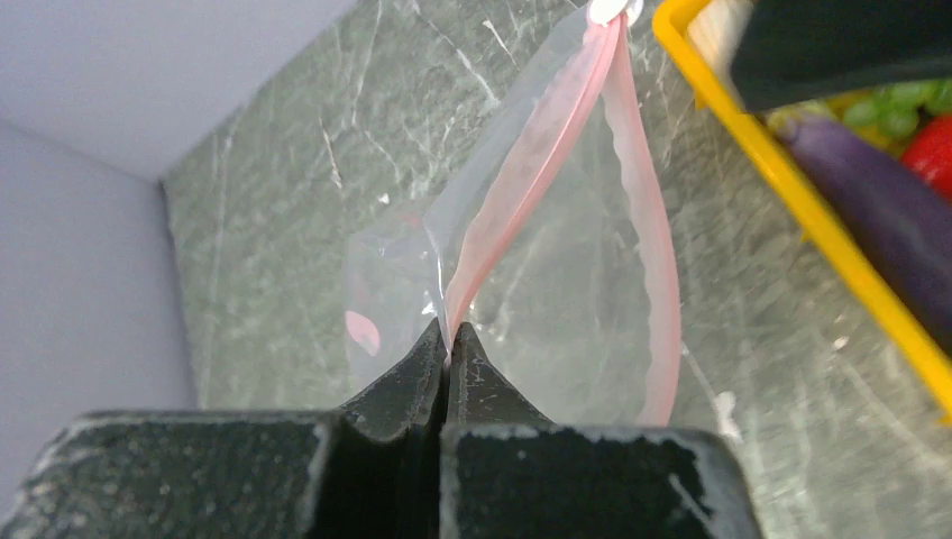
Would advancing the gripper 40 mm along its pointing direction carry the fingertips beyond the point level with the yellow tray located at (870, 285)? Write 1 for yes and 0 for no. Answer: 0
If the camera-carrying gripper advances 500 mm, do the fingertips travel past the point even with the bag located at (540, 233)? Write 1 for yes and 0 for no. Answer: 1
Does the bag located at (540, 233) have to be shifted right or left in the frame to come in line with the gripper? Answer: left
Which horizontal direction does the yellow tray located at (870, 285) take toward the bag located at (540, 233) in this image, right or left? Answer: left
